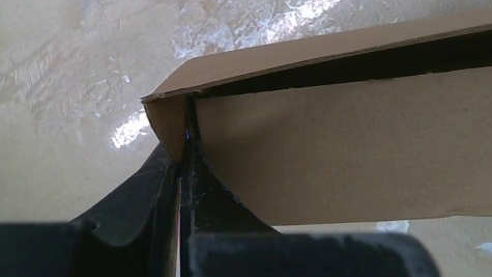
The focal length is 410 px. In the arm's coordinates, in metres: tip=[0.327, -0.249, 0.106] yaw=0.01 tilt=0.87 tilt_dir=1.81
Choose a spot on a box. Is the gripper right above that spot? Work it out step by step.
Box: at (365, 139)
Spot straight below the gripper: (230, 121)
Offset right in the picture ≈ 0.063 m
Offset up in the picture ≈ 0.004 m
Picture right, in the arm's axes = (cos(yaw), sin(yaw)) = (cos(0.01), sin(0.01)) = (1.000, 0.010)
Picture up, in the arm's axes = (-sin(yaw), cos(yaw)) = (-0.010, 1.000)
Move = offset right · picture right + offset up · picture up = 0.063 · (1.000, 0.010) + 0.004 · (-0.010, 1.000) = (0.063, 0.005) m
Goal = tip + move = (0.327, -0.249) + (0.063, 0.005) = (0.390, -0.244) m
Distance to move = √(0.063² + 0.005²) = 0.063 m
Lined up (within 0.02 m)? 0.063 ≥ 0.02, so no
